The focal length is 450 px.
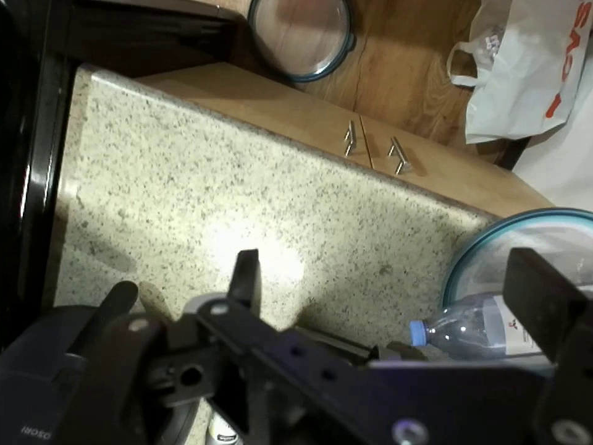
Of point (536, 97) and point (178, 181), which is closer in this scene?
point (178, 181)

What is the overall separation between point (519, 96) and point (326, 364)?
112.5 centimetres

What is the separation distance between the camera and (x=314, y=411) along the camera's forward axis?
7.9 centimetres

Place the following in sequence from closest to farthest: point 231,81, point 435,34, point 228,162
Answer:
1. point 228,162
2. point 231,81
3. point 435,34

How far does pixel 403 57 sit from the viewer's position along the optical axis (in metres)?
1.313

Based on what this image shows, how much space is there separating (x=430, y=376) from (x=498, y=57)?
1.100 m

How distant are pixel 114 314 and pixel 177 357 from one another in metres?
0.498

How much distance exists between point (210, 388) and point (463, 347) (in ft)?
1.761

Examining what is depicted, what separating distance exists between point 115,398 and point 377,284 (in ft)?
1.819

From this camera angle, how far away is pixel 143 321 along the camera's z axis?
4.21 inches

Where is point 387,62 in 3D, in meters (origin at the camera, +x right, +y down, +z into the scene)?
(0.266, -0.467, 1.322)

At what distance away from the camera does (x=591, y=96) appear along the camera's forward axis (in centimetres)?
105.9

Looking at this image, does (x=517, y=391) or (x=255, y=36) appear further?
(x=255, y=36)

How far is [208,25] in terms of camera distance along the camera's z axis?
1027 millimetres

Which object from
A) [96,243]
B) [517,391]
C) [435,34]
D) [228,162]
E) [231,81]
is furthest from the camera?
[435,34]

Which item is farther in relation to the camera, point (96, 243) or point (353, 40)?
point (353, 40)

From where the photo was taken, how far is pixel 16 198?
565mm

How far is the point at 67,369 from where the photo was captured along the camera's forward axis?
1.709 feet

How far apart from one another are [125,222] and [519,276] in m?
0.558

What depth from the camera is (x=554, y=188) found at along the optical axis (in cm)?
109.7

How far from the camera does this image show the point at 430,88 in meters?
1.332

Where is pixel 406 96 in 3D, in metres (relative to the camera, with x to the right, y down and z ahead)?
(0.327, -0.377, 1.347)

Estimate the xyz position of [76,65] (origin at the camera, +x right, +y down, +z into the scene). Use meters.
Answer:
(-0.265, -0.189, 0.552)
